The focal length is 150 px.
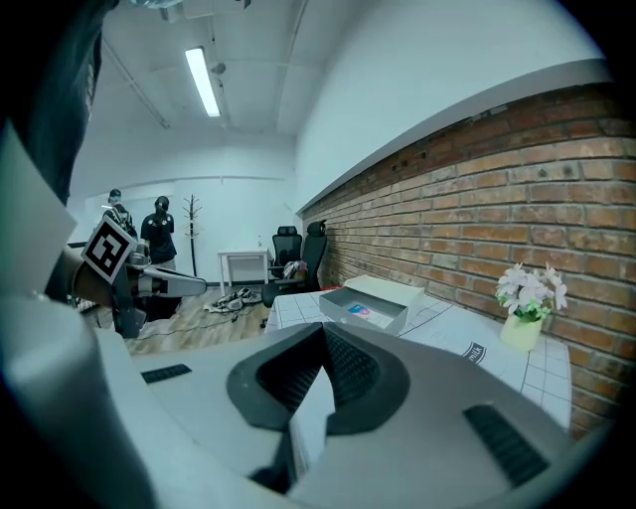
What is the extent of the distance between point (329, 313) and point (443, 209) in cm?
58.4

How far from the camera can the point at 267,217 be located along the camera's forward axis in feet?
9.23

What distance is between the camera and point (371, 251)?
3.098 feet

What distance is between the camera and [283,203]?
9.470ft

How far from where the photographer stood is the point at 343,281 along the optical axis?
1332 millimetres

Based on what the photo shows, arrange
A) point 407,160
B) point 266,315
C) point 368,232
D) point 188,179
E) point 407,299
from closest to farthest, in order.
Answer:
1. point 407,299
2. point 407,160
3. point 368,232
4. point 266,315
5. point 188,179

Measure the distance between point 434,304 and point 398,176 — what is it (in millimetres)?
633

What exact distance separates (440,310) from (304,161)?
2.38 meters

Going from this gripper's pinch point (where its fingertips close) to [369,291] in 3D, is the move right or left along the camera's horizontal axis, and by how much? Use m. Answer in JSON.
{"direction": "right", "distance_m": 0.165}

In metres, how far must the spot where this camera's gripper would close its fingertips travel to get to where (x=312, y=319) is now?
0.35

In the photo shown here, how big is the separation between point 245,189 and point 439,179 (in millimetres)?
3048

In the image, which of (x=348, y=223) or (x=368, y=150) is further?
(x=348, y=223)

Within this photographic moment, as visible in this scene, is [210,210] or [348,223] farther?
[210,210]

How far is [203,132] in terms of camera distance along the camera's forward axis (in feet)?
7.35

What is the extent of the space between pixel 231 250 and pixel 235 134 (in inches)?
97.65

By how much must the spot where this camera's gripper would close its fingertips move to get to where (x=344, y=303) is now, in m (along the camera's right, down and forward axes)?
(0.097, 0.138, 0.410)

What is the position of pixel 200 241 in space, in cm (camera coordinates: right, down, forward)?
(-228.3, -18.1, 243.9)

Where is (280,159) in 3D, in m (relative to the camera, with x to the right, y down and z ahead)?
(-0.803, -1.902, 2.807)

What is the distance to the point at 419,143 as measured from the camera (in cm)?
53.3

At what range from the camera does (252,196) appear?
2.71 meters

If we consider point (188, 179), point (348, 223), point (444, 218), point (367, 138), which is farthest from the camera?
point (188, 179)

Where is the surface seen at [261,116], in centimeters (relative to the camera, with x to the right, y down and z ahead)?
(-113.2, -264.4, 227.2)

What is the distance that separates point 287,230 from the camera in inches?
104.04

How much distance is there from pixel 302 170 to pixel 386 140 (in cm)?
186.7

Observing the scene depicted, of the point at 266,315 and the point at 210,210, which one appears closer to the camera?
the point at 266,315

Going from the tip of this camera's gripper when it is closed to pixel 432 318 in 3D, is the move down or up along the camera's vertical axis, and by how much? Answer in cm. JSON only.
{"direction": "down", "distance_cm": 16.0}

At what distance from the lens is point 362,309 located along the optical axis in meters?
0.43
